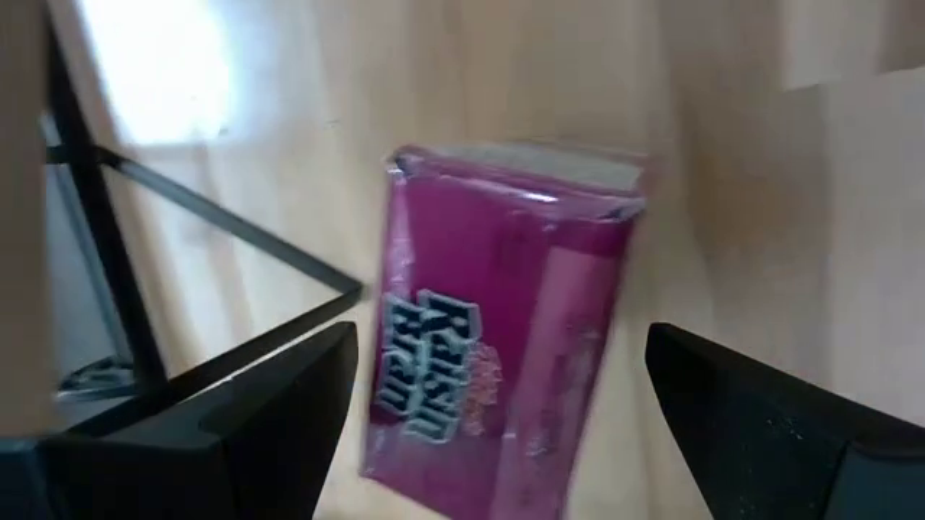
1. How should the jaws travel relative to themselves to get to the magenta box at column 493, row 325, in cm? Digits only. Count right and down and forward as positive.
-0.5, -2.0, -2.8
